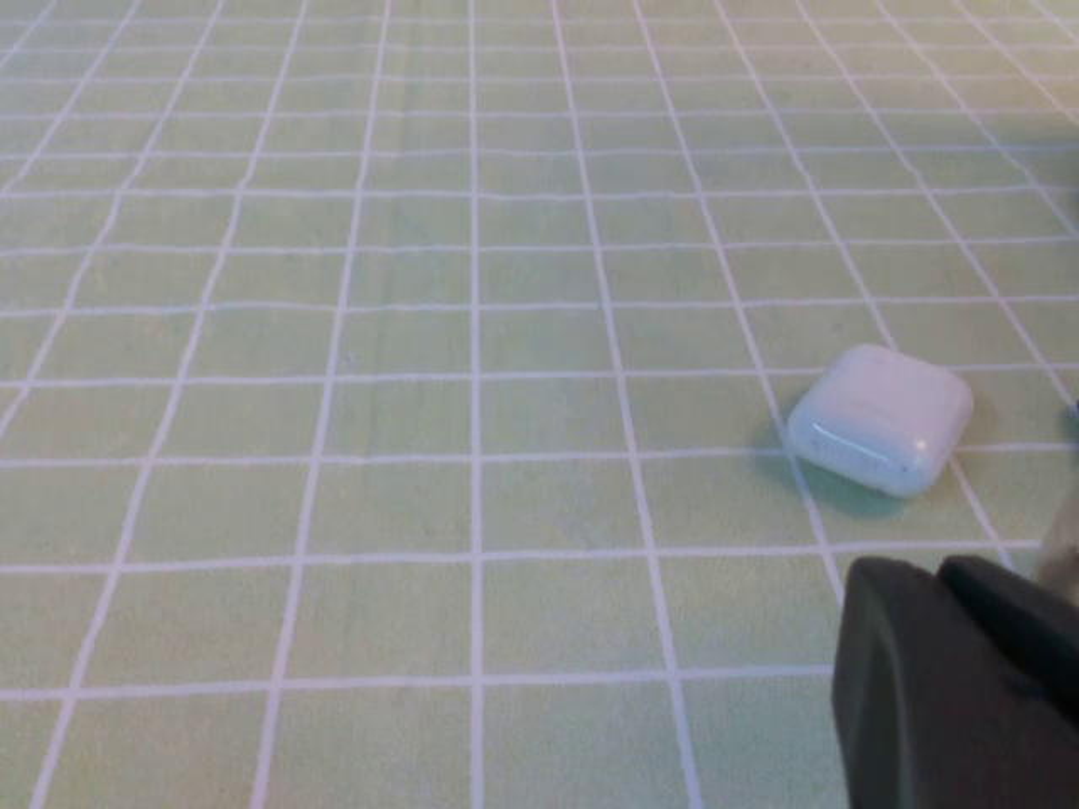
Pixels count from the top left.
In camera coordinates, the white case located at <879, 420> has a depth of 29.3 cm.
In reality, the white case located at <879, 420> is 4.3 cm wide.
